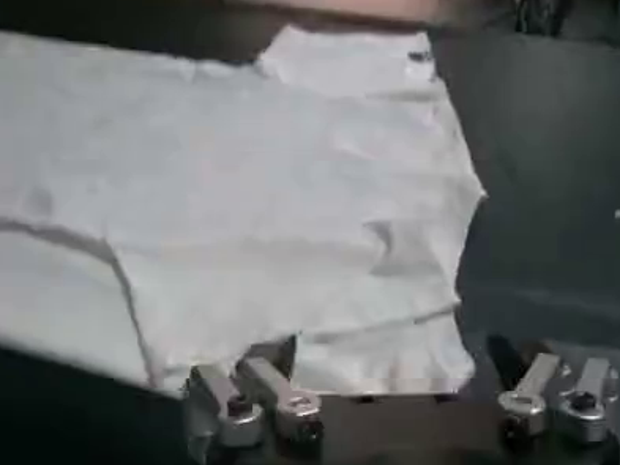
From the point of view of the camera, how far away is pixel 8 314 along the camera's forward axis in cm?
32.6

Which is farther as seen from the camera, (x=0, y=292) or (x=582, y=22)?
(x=582, y=22)

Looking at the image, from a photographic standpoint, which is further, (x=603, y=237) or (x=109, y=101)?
(x=109, y=101)

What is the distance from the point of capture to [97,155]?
0.444 metres

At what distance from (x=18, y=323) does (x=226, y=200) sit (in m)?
0.151

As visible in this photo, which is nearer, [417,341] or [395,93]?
[417,341]

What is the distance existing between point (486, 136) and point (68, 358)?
0.368 metres

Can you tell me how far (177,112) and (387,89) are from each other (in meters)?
0.204

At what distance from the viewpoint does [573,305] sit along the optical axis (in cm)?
30.9

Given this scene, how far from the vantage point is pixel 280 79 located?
1.748ft

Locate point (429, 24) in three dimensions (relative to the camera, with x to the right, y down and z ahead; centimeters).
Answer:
(15.7, -27.1, 65.0)

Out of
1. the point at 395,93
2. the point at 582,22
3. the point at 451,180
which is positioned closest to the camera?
the point at 451,180

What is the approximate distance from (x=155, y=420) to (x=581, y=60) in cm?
57.4

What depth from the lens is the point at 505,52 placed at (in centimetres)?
58.4

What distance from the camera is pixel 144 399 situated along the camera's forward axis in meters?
0.285

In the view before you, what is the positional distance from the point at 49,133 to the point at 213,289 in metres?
0.252

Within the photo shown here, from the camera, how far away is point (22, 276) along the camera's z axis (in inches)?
13.67

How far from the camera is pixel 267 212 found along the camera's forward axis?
0.380 m

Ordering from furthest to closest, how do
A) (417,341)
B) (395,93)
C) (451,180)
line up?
(395,93)
(451,180)
(417,341)

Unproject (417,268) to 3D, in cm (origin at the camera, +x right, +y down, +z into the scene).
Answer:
(7.1, 2.4, 33.2)

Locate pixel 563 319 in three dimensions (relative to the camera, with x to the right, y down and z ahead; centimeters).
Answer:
(15.7, 5.3, 30.2)

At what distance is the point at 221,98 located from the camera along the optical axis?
0.506 m

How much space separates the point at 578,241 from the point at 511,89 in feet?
0.761
